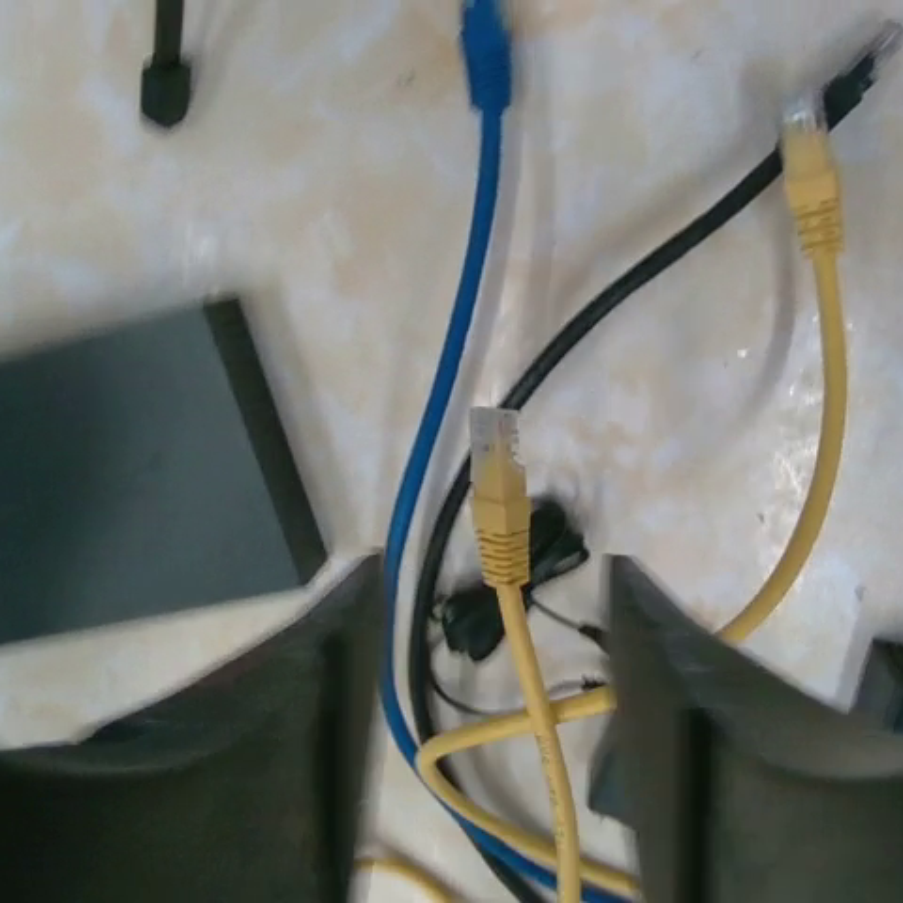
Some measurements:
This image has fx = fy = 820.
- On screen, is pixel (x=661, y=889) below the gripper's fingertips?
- Yes
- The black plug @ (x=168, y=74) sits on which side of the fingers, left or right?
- Left
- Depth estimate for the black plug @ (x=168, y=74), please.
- ~0.238 m
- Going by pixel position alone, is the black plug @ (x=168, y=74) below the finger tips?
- No
